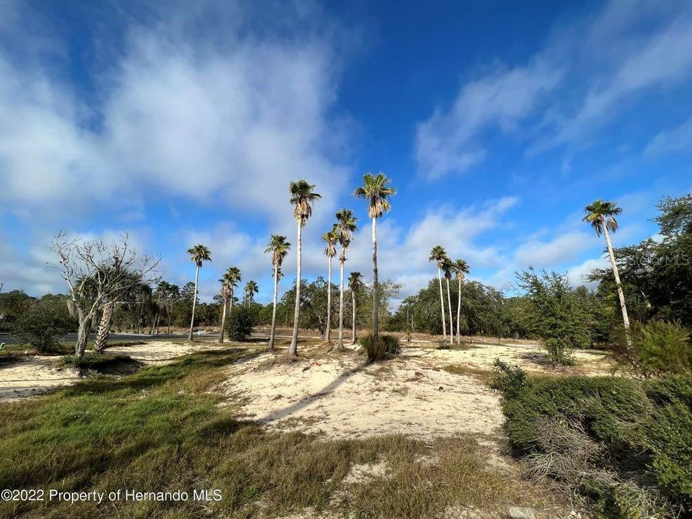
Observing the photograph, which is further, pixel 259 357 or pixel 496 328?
pixel 496 328

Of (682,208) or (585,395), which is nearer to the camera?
(585,395)

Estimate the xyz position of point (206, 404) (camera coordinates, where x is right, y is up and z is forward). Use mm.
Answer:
(-5195, -5383, 11727)

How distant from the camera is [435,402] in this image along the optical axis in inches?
454

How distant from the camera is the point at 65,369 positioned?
17500mm

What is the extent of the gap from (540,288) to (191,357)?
27.2 meters

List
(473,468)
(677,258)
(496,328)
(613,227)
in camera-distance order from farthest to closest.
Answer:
(496,328)
(613,227)
(677,258)
(473,468)

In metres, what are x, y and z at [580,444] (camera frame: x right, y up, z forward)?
(3.66, -2.89, 4.91)

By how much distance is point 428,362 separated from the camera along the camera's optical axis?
20.2 meters

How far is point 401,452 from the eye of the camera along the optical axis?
6637mm

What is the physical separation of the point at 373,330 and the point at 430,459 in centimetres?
1557

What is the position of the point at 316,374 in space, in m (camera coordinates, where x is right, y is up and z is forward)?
(-1.57, -6.18, 16.92)

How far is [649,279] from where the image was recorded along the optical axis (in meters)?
24.4

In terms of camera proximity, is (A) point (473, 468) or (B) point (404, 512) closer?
(B) point (404, 512)

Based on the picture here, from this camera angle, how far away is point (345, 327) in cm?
6338

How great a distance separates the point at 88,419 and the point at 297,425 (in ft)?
19.7

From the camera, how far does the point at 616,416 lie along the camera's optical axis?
473 centimetres

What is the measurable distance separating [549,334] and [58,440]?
77.4ft

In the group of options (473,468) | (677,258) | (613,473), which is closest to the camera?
(613,473)

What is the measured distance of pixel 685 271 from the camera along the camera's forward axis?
67.9 feet

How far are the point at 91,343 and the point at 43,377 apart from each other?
19530 mm

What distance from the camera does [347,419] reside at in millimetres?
9711

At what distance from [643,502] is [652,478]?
41.2 inches
